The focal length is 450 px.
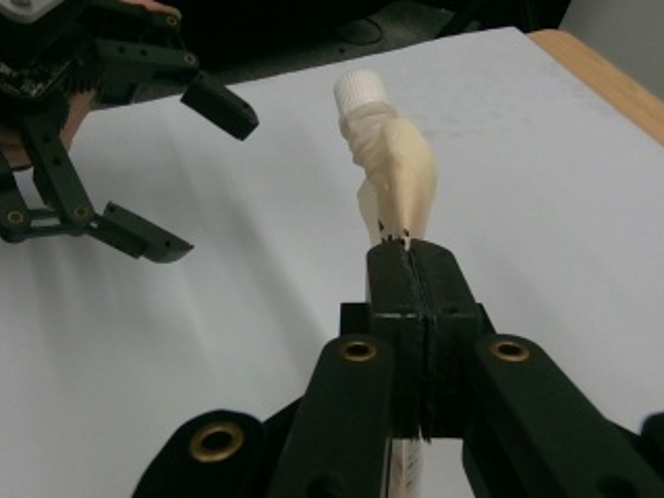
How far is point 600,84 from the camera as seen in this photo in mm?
442

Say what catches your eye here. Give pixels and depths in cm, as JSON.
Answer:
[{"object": "cream spouted pouch", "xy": [395, 173], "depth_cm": 12.1}]

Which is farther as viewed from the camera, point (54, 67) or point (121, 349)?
point (121, 349)

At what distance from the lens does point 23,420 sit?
0.763 feet

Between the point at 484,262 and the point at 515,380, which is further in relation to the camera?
the point at 484,262

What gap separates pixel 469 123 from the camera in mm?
374

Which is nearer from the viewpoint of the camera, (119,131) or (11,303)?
(11,303)

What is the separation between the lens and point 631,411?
0.23 metres

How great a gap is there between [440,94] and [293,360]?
274 millimetres

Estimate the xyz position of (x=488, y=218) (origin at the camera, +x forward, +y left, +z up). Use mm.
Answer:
(312, -111, 21)

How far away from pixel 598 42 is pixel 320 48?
90.8 centimetres

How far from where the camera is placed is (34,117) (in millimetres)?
197

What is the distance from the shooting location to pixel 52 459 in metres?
0.22

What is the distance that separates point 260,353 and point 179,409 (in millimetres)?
48

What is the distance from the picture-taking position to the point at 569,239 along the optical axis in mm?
301

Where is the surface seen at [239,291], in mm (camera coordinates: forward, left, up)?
(276, 55, -26)

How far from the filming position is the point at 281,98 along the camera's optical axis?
38.9cm

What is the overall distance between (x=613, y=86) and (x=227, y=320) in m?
0.45
